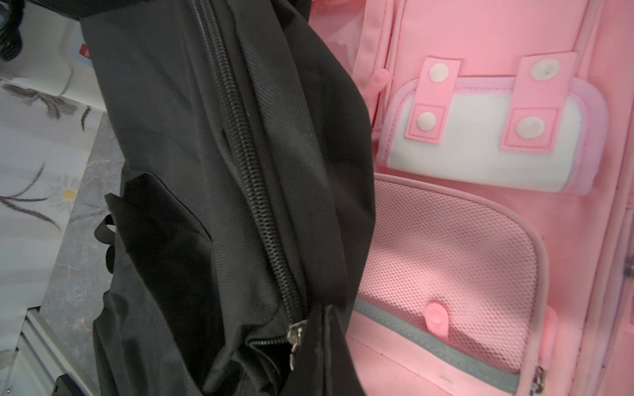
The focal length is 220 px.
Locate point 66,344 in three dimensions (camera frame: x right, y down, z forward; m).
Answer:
(-0.472, 0.262, 0.415)

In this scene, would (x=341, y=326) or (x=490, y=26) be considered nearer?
(x=341, y=326)

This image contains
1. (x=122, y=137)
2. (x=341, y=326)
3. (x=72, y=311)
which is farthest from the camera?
(x=72, y=311)

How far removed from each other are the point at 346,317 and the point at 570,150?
141 millimetres

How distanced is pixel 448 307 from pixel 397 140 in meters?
0.105

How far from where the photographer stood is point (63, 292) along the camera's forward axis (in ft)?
1.486

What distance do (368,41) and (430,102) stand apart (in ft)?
0.231

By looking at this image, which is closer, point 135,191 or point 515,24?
point 515,24

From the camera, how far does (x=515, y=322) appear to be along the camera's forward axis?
12.1 cm

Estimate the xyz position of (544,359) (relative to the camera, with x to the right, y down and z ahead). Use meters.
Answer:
(0.120, 0.083, 0.119)

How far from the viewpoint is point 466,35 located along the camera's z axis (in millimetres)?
146

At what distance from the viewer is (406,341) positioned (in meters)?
0.145

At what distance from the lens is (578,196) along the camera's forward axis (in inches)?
4.71

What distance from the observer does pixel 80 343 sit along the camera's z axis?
0.397 metres

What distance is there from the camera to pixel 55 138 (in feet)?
1.600

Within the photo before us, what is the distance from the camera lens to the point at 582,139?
114 millimetres

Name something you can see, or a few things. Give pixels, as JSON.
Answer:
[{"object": "zipper", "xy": [246, 171]}, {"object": "slider", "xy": [297, 330]}]

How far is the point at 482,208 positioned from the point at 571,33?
0.324ft
